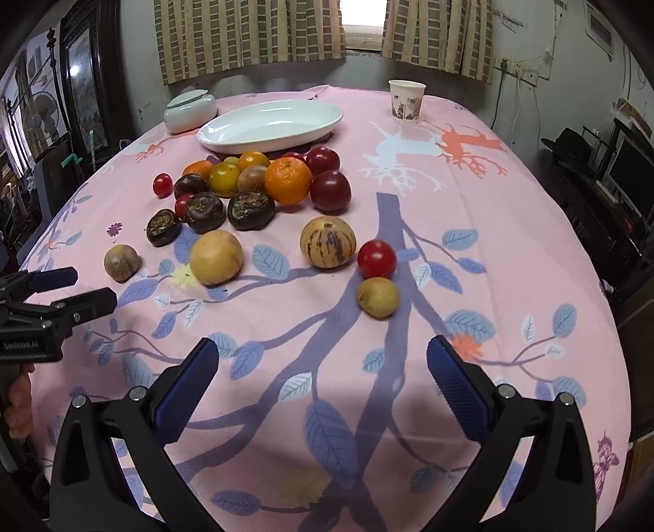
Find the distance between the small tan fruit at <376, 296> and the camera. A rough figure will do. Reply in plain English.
I'd say 158 millimetres.
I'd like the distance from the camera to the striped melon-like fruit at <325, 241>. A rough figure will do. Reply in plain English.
The depth is 176 millimetres.
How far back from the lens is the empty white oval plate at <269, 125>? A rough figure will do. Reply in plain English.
Close to 419 millimetres.
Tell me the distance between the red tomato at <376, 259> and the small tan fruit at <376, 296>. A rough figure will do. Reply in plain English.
I'd say 32 millimetres.
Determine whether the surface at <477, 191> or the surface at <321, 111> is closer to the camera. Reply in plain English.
The surface at <477, 191> is in front.
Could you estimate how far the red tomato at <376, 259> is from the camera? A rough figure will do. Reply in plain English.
It's 178 millimetres away.
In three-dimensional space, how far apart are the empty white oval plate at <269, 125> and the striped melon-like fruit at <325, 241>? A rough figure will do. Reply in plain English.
Best guess: 366 millimetres.
